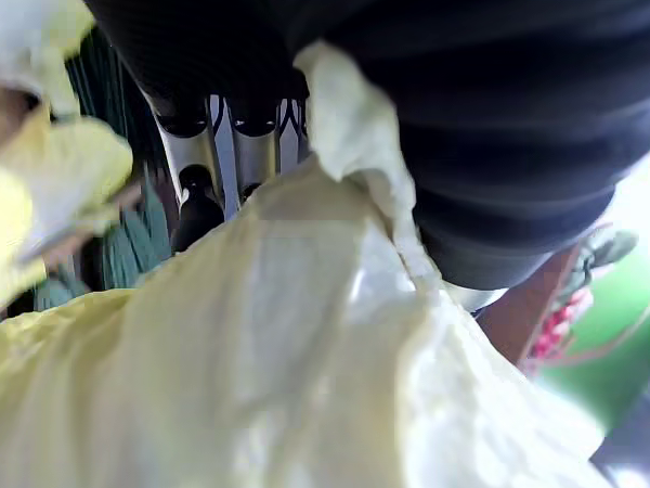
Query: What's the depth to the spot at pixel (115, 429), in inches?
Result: 1.9 in.
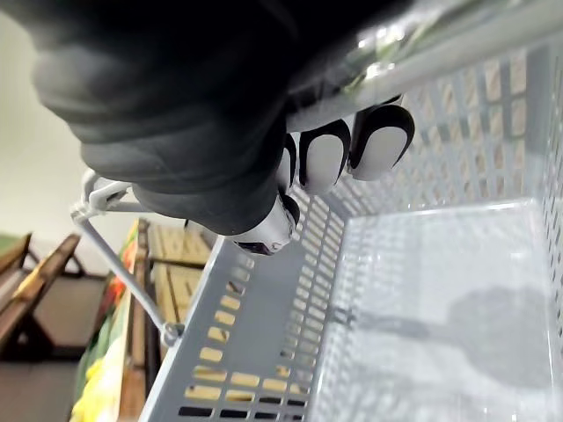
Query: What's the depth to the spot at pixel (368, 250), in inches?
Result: 12.7 in.
